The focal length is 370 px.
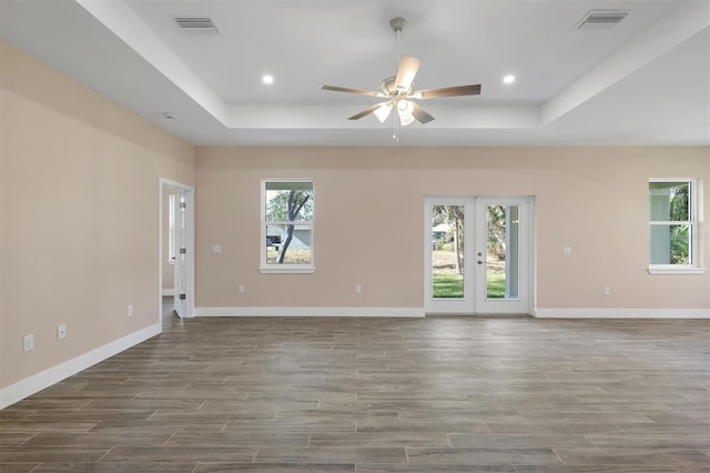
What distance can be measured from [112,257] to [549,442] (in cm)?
431

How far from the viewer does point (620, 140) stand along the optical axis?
5.57m

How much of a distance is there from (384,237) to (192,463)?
4281 millimetres

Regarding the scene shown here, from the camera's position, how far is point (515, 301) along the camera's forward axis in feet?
19.9

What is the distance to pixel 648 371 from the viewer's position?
3.52m

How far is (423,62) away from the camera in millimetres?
3648

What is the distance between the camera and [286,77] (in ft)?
13.2

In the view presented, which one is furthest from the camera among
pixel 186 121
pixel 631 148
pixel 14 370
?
pixel 631 148

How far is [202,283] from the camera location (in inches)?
233

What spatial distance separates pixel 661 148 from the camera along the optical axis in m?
5.91

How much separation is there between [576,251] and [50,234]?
6.76 meters

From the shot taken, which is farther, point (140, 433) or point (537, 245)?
point (537, 245)

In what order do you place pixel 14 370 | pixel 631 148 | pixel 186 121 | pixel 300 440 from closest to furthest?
pixel 300 440, pixel 14 370, pixel 186 121, pixel 631 148

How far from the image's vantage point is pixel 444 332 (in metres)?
4.92

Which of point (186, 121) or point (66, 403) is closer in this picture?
point (66, 403)

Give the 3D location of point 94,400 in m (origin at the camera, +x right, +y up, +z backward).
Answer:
(-2.04, -1.29, -2.88)

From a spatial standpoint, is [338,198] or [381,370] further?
[338,198]

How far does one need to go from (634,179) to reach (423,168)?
133 inches

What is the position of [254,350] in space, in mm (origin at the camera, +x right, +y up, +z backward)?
(-1134, -1285, -4148)

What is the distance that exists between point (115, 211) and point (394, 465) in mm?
3782

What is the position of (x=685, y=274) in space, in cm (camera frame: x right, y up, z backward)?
(528, -61, -588)

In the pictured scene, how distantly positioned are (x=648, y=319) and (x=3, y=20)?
816 centimetres

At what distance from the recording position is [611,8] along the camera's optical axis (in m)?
2.74
